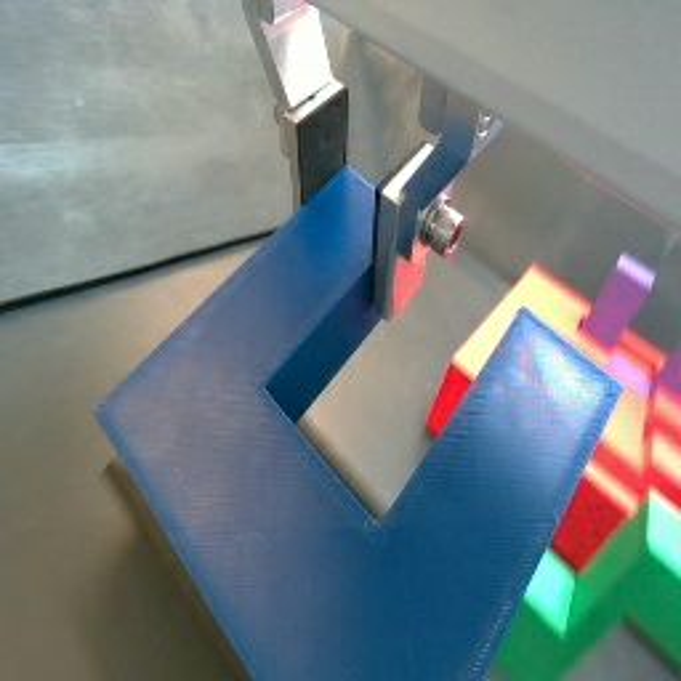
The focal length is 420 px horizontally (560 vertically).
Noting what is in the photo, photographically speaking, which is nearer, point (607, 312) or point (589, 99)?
point (589, 99)

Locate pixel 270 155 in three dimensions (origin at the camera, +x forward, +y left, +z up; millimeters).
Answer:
(453, 69, 151)

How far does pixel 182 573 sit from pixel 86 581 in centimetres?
5.9

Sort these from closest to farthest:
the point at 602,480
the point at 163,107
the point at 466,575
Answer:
the point at 466,575, the point at 602,480, the point at 163,107

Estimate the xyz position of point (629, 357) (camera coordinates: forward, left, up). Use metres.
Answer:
(0.406, -0.292, -0.013)

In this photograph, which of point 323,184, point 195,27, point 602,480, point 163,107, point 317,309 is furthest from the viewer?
point 195,27

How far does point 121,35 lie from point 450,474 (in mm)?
389

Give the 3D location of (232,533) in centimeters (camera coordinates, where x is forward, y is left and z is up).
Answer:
(10.1, 2.5, -3.6)

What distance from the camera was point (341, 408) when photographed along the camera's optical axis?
0.312m

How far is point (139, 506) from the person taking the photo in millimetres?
178

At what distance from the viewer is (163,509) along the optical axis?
104 mm

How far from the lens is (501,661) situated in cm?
21.7

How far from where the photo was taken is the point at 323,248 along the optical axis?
140 millimetres

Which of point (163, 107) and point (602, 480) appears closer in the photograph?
point (602, 480)

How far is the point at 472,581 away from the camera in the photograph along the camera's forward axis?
0.095m

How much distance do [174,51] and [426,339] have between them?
12.38 inches

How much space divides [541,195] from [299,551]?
0.523m

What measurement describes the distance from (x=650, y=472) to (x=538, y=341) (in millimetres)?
242

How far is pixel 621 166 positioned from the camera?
0.059 m

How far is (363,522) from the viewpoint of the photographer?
101 mm

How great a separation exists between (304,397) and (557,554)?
9.23 inches

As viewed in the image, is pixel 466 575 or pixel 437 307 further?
pixel 437 307

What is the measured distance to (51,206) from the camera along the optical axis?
293 millimetres
